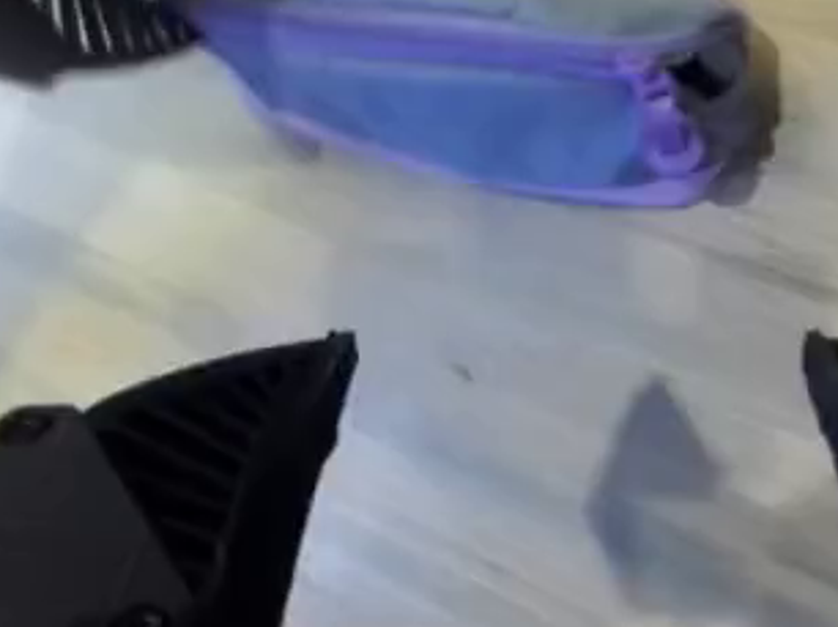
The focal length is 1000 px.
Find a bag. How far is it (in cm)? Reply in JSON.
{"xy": [540, 78], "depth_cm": 30.8}
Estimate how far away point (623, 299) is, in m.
0.379
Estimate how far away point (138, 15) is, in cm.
34.1
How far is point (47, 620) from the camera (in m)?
0.108
